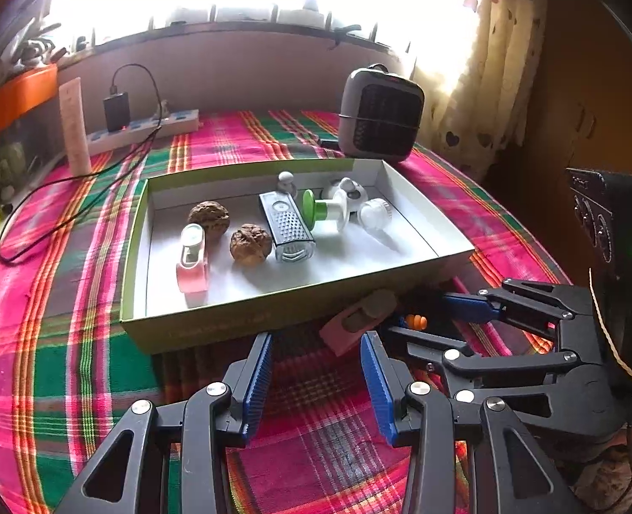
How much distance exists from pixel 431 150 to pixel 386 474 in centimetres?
86.6

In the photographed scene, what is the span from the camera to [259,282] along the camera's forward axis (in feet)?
0.552

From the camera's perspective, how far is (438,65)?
1.803 feet

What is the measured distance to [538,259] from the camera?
0.879 feet

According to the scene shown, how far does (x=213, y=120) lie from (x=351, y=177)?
0.326 meters

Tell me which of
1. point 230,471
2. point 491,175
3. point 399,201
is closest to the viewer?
point 230,471

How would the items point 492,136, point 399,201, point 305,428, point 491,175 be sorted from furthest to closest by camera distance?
point 491,175 > point 492,136 > point 399,201 > point 305,428

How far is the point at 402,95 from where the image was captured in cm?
28.9

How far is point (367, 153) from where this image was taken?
342 millimetres

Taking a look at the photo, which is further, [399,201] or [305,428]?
[399,201]

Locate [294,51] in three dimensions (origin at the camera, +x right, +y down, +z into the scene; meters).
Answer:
(-0.049, -0.481, 0.468)

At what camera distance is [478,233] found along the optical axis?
0.273m

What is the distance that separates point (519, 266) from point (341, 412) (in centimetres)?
27.4

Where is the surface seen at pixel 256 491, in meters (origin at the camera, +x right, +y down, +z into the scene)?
(-0.028, 0.107, 0.081)

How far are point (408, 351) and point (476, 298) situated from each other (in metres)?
0.061

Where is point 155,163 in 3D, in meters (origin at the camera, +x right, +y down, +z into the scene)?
(-0.205, -0.123, 0.275)

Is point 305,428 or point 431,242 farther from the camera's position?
point 431,242

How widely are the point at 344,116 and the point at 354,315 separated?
28.0 cm

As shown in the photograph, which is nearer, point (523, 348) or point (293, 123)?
point (523, 348)

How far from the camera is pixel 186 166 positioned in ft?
0.889

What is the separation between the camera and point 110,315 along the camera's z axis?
0.130 metres

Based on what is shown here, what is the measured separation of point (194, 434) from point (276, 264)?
0.446ft

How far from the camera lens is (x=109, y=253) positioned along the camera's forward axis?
0.539 feet
